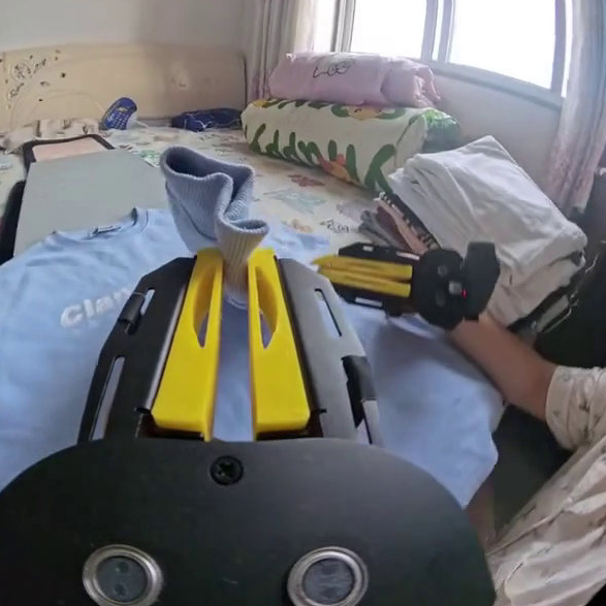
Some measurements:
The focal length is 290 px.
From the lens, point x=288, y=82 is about 1.13 m away.
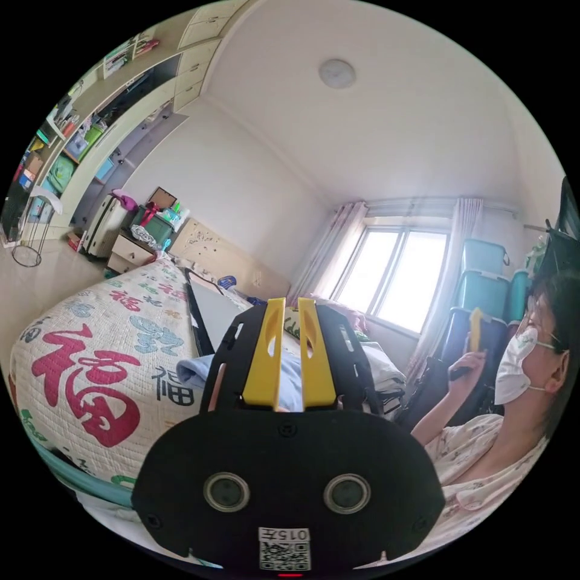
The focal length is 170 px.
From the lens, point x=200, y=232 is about 2.04 m away.
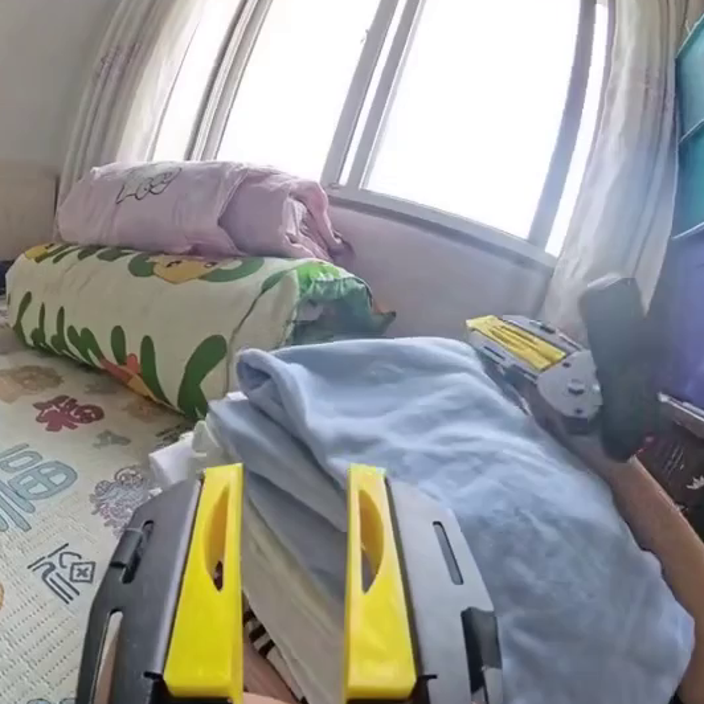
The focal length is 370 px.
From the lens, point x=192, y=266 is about 0.66 m away.
